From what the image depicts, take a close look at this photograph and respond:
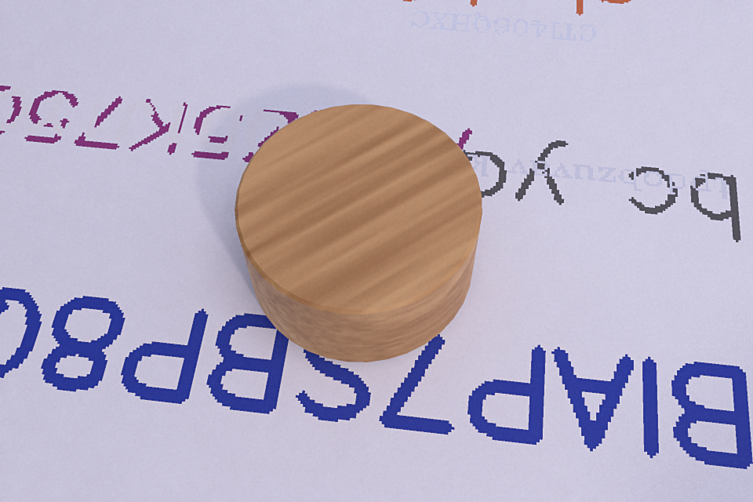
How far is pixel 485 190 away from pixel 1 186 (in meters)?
0.126

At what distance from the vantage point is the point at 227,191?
238 millimetres

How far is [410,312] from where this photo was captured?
0.195 meters

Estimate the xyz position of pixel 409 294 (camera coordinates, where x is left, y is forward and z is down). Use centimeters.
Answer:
(-0.7, 19.2, 0.9)

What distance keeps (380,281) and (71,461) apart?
80 millimetres

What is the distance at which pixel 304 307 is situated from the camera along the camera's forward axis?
19.3 centimetres

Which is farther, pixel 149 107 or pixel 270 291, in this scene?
pixel 149 107

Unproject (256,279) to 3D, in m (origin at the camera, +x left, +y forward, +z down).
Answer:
(0.027, 0.203, 0.006)

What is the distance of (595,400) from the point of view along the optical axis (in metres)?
0.209

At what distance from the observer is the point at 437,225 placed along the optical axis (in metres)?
0.200

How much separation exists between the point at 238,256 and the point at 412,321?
0.053 metres

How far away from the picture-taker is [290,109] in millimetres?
251

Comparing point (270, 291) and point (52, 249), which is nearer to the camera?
point (270, 291)

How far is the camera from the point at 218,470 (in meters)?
0.202

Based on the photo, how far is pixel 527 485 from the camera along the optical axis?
0.656ft

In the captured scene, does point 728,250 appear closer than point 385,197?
No

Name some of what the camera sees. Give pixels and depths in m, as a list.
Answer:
- cylinder [359, 230]: 0.200 m

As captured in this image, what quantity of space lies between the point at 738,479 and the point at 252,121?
0.150 meters
